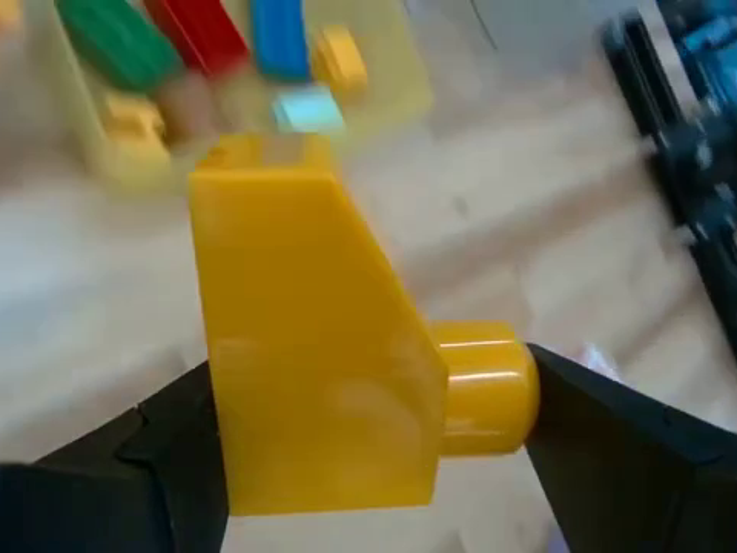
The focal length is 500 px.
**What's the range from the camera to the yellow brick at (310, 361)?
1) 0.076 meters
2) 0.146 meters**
1)

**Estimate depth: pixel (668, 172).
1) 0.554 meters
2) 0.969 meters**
1)

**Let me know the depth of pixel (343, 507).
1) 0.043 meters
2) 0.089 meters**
2)

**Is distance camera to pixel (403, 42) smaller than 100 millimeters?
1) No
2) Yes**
1)

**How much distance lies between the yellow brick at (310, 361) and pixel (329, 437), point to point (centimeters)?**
1.5 centimeters.

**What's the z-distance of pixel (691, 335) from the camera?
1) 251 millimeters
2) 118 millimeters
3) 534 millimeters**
3)

